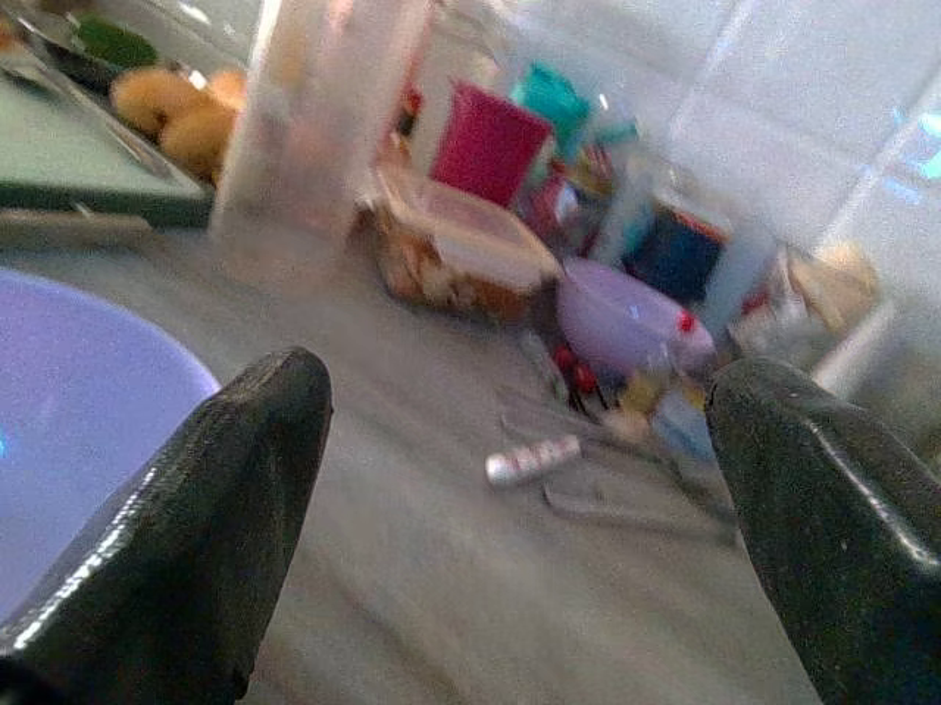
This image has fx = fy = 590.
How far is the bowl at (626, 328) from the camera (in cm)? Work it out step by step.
True span ≈ 12.4 cm
Edge pixels: (557, 298), (702, 363)
Span in pixels = √((702 − 557)² + (363 − 298)²) = 159 px
Distance = focal length × true span / span in pixels = 590 × 12.4 / 159 = 46.0 cm
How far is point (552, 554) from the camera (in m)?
0.262
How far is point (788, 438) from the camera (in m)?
0.074
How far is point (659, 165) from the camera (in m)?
0.577
